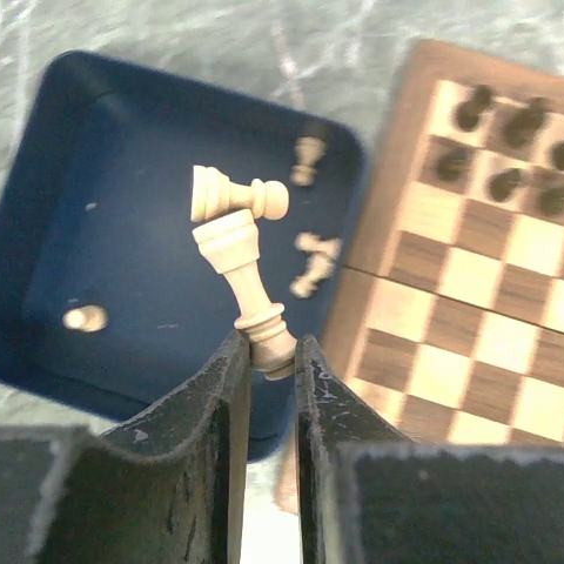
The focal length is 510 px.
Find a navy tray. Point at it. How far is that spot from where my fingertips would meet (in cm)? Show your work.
Where the fingertips would meet: at (276, 345), depth ≈ 14.9 cm
Navy tray: at (88, 237), depth ≈ 32.2 cm
Forward = object depth − fingertip depth = 32.2 − 14.9 = 17.3 cm
Right of the fingertips ≈ -12.7 cm
Down from the fingertips ≈ -4.8 cm
Straight-line distance = √(forward² + right² + down²) = √(17.3² + (-12.7)² + (-4.8)²) = 22.0 cm
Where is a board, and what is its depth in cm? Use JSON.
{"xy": [528, 328], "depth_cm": 28.5}
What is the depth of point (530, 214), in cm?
28.8
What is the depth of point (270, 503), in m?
0.310
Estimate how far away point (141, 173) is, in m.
0.324
